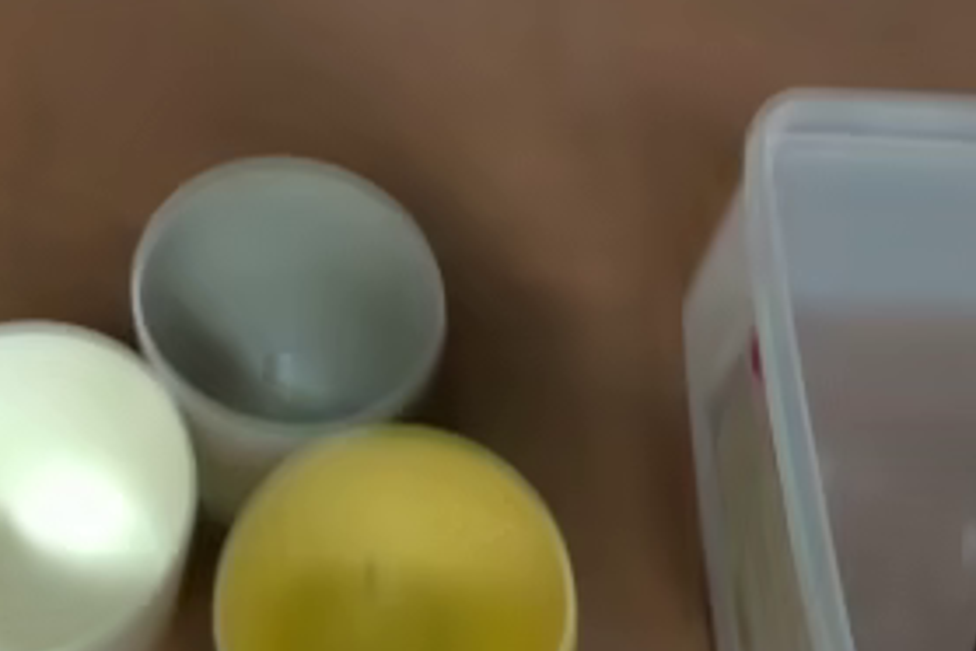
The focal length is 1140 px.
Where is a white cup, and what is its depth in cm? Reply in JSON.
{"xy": [19, 467], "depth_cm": 29.7}
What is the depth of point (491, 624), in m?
0.281
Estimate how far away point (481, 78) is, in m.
0.426
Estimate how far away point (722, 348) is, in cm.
33.6
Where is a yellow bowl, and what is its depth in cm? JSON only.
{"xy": [390, 575], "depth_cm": 29.5}
